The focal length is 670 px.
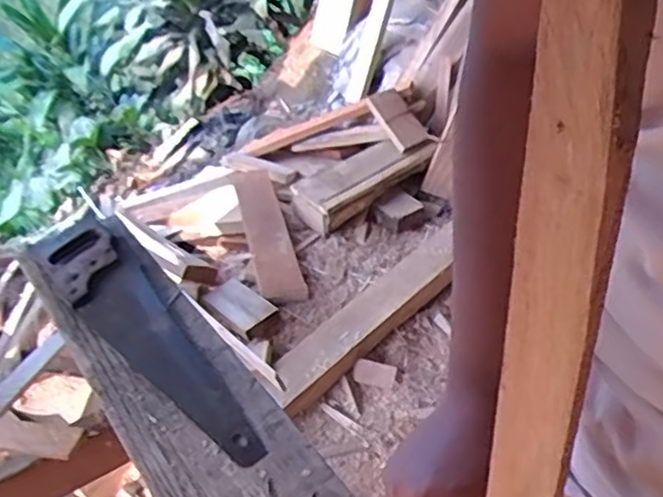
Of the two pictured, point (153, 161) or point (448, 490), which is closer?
point (448, 490)

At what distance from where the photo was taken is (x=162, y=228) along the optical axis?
2047 mm

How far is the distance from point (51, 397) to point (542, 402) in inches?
55.05

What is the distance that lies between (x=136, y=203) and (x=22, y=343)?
0.848 metres

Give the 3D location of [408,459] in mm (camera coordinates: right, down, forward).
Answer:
(49, 133, 422)

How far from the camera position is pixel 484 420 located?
407 millimetres

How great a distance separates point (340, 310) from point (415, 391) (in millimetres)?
282

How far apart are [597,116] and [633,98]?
11 millimetres

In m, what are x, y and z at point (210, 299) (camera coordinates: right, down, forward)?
(-0.301, 0.128, 1.673)

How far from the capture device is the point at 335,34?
2592 mm

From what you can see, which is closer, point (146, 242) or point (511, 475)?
point (511, 475)

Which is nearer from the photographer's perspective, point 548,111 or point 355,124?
point 548,111

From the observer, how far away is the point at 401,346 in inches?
61.32

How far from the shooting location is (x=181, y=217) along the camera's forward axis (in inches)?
81.06

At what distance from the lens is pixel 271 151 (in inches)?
90.39

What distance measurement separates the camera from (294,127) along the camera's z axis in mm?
2394

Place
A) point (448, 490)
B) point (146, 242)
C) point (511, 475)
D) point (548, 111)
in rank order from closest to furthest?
1. point (548, 111)
2. point (511, 475)
3. point (448, 490)
4. point (146, 242)

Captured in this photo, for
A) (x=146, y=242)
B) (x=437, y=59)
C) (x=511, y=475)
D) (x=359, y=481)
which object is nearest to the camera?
(x=511, y=475)

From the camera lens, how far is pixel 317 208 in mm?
1837

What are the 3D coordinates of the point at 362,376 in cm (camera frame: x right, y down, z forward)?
(7.1, 28.8, 149.9)

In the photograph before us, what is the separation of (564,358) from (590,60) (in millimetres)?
112

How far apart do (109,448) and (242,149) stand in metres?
1.672

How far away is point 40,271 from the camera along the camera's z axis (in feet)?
2.980
